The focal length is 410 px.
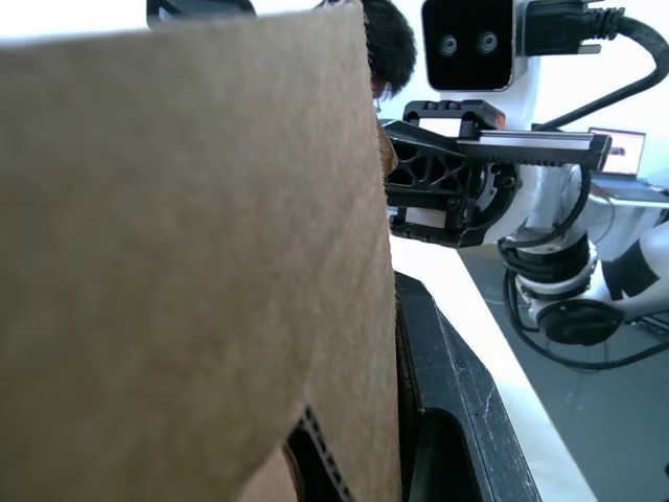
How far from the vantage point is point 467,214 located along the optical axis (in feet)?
0.572

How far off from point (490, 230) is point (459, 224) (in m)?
0.021

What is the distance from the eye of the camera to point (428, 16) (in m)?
0.165

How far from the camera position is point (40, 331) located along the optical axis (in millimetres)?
32

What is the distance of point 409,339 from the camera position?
6.6 centimetres

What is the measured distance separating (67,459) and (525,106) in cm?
18.7

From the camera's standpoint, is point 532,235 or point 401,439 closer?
point 401,439

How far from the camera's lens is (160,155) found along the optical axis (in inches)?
1.48

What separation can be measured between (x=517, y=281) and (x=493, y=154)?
0.702 feet

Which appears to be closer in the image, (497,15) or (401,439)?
(401,439)

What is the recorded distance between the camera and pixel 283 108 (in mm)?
50

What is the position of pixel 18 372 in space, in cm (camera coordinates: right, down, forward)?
(-2.5, 1.0, 3.2)

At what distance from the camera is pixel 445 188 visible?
6.55 inches

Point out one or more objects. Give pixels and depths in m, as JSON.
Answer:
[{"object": "box wall", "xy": [188, 251], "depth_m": 0.040}]

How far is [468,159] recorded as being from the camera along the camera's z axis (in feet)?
0.516

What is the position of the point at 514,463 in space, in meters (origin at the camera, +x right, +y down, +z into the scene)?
(0.025, 0.029, 0.055)

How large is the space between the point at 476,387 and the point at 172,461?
4.4cm

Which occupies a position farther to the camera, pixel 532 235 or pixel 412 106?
pixel 532 235
